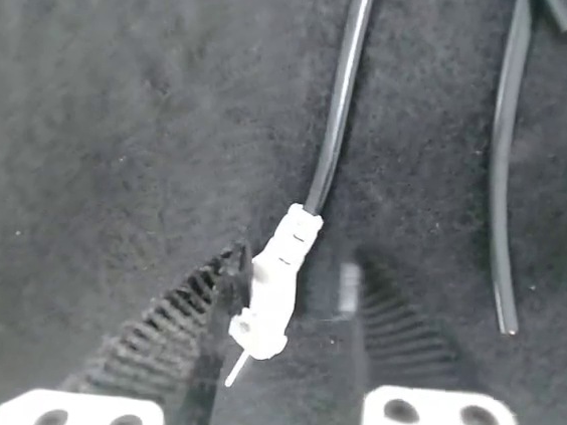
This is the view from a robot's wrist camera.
- how far is the spot at [245, 418] from the spot at [149, 341] in real life
Give it in millimeters. Number only.
= 68
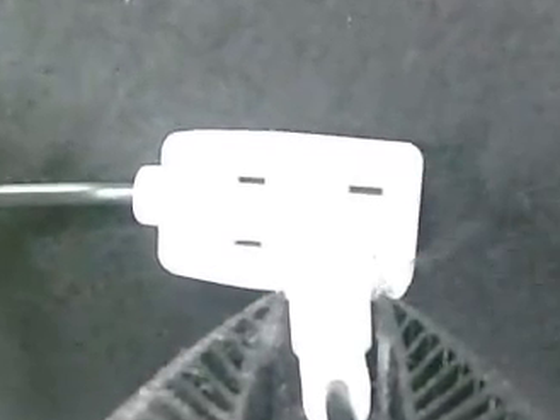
- how far is the spot at [264, 84] from the spot at [111, 4] in real life
Give it in millimeters. Number only.
= 35
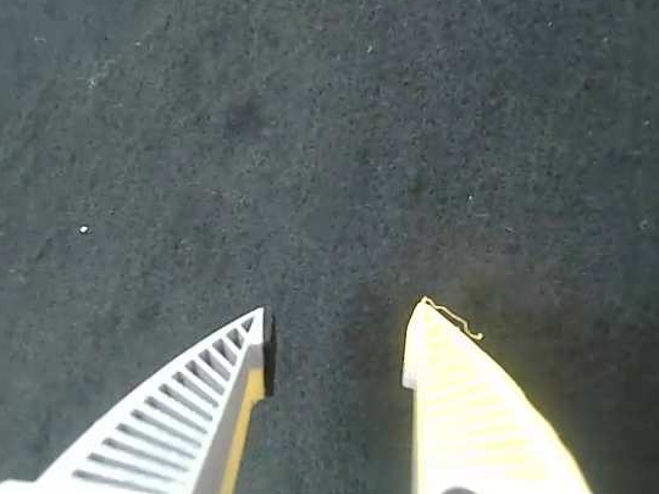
- how far is the spot at [7, 17] from the spot at [137, 206] in real life
Give it in millimeters. Number only.
= 94
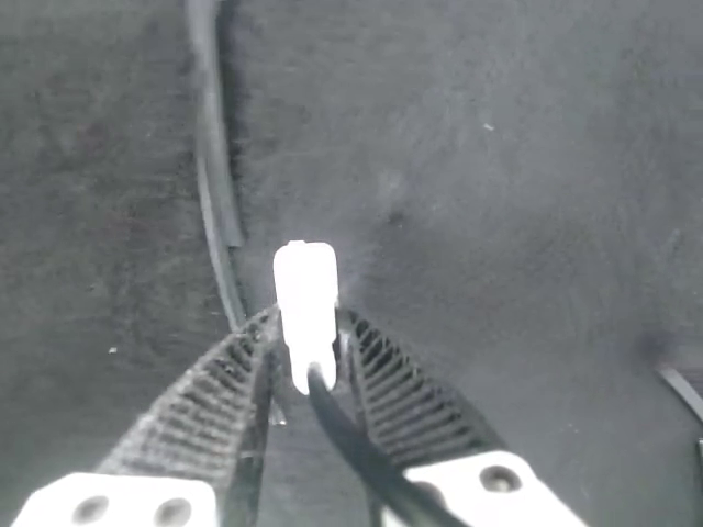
- how far is the spot at [441, 306] from the spot at [133, 259] in real life
Give it in millimeters. Number only.
= 95
